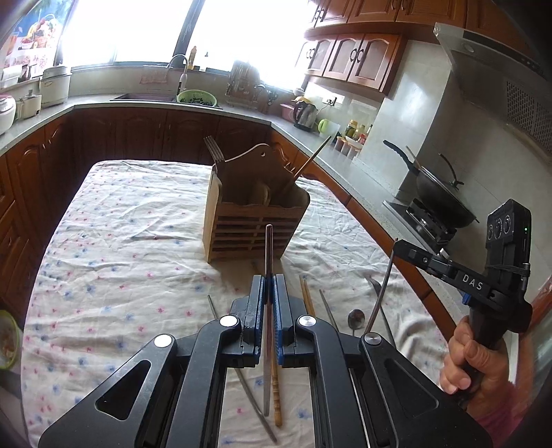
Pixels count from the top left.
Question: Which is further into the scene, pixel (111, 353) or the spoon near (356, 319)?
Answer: the spoon near (356, 319)

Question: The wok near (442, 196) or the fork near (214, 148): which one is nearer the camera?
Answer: the fork

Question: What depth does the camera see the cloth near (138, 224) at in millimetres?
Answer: ~343 millimeters

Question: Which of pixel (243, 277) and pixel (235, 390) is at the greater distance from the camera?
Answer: pixel (243, 277)

